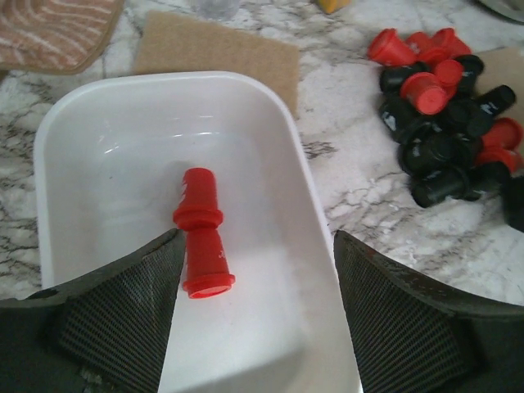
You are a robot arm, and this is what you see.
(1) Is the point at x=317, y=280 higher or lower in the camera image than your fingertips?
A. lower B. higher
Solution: A
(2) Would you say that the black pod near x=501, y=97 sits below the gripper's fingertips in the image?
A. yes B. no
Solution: B
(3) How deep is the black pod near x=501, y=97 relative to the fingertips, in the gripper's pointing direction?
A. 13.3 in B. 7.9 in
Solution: B
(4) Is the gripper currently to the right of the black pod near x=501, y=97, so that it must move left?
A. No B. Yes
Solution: A
